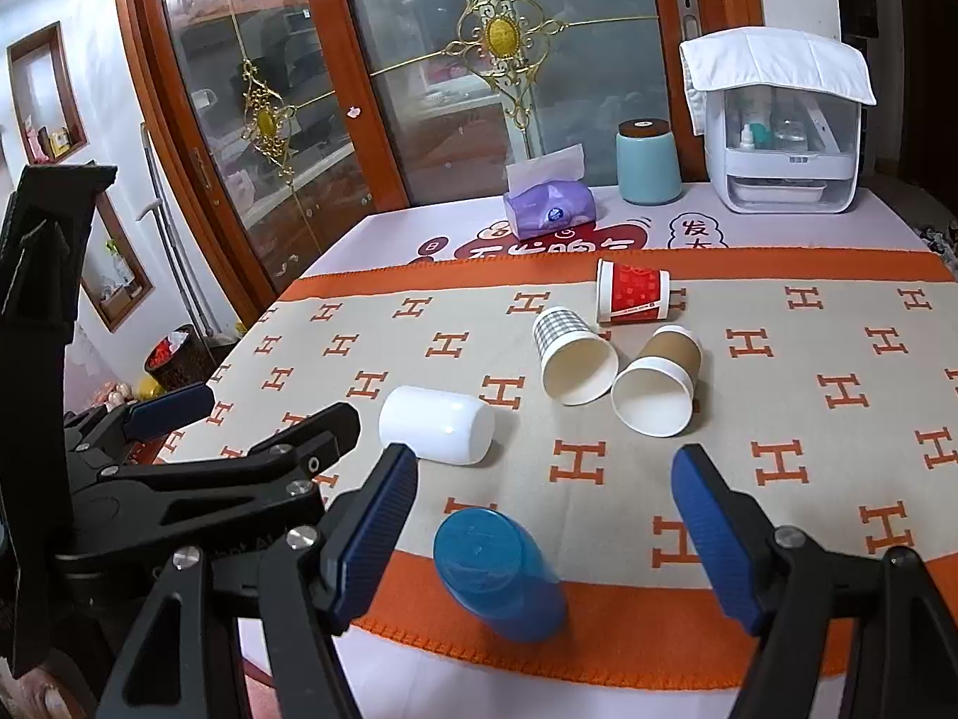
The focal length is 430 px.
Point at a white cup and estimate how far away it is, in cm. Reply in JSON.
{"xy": [446, 427], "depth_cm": 35.2}
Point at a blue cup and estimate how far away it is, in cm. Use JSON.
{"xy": [489, 561], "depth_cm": 20.8}
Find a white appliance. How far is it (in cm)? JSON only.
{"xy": [776, 100], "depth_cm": 52.2}
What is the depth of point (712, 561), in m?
0.09
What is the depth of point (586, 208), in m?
0.68
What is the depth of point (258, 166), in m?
1.02
